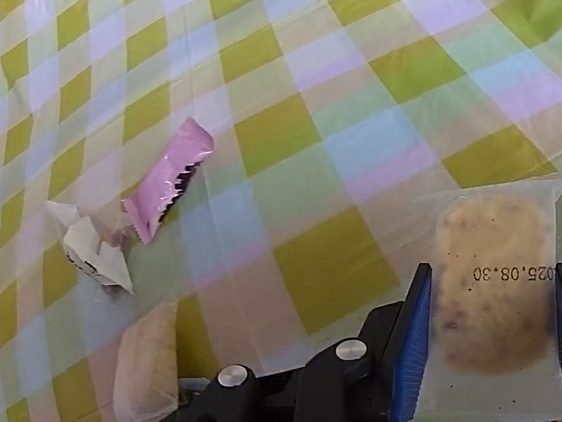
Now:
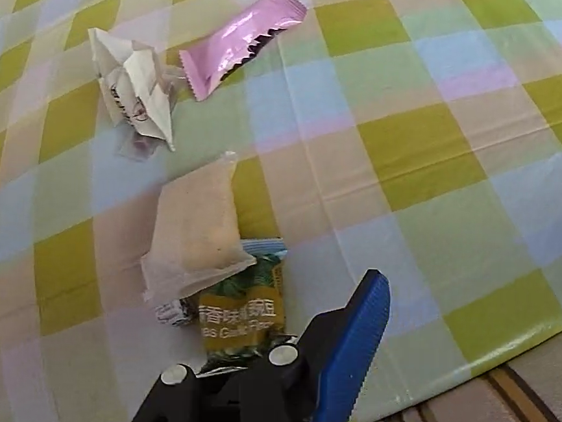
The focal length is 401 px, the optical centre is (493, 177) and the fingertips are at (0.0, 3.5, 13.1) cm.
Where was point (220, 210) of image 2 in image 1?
[157, 356]
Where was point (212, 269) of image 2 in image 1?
[151, 412]
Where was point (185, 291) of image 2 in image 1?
out of view
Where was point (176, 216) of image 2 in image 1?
[128, 362]
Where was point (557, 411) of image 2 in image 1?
out of view
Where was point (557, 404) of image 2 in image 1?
out of view
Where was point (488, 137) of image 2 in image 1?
[403, 234]
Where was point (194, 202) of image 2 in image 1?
[141, 349]
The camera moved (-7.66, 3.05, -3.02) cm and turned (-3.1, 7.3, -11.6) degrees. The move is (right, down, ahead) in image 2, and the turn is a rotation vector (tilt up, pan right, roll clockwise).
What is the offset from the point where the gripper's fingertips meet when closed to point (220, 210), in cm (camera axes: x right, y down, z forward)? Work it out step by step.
In image 1: (157, 356)
Lens distortion: too large to triangulate
Depth ≈ 13.5 cm
Right of the camera ≈ -11.1 cm
Down from the camera ≈ 1.3 cm
From the fingertips = (right, down, depth) − fingertips = (-11.1, 1.3, 13.5) − (0.0, 3.5, 13.1) = (-11.1, -2.2, 0.4) cm
Between the fingers? no
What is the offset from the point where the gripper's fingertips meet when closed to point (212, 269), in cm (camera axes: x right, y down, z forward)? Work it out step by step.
In image 1: (151, 412)
Lens distortion: too large to triangulate
Depth ≈ 12.2 cm
Right of the camera ≈ -10.7 cm
Down from the camera ≈ 3.5 cm
From the fingertips = (right, down, depth) − fingertips = (-10.7, 3.5, 12.2) − (0.0, 3.5, 13.1) = (-10.7, 0.0, -0.9) cm
Between the fingers? no
